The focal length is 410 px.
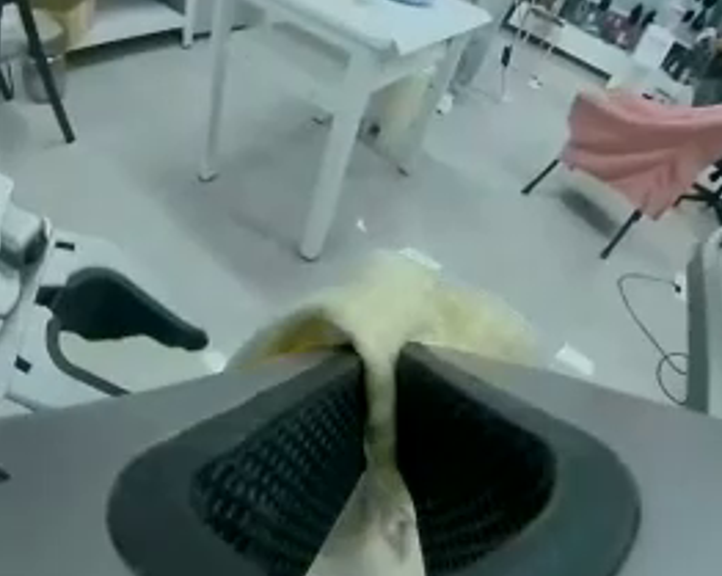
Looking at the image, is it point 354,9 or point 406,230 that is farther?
point 406,230

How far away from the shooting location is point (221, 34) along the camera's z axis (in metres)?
1.042

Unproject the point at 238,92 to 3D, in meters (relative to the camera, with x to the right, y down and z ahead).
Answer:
(-0.631, -0.933, 1.861)

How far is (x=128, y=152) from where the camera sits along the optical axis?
4.696ft

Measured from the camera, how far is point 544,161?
225.5 cm

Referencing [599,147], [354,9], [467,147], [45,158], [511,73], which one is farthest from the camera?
[511,73]

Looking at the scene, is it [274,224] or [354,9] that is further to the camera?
[274,224]

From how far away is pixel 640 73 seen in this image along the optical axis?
3.502 m

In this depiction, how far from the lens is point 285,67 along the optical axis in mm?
1007

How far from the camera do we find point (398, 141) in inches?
73.58

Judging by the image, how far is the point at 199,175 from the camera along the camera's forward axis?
1.470m

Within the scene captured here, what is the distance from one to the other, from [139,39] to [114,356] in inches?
73.75

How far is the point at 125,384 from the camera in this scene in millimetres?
1004

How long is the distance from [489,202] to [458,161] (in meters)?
0.306

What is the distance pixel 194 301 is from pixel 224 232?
0.282 metres

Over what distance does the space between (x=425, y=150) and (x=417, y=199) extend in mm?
405

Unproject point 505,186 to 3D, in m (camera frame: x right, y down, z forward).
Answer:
(0.726, -0.483, 1.963)

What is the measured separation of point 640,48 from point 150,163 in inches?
184.51

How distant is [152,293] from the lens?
251 millimetres

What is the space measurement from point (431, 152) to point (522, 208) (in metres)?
0.530

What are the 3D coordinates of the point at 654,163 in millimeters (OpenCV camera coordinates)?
(1235, -443, 1454)

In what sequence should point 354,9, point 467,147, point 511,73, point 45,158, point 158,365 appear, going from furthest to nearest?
point 511,73 → point 467,147 → point 45,158 → point 158,365 → point 354,9

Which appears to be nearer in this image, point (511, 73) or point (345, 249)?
point (345, 249)
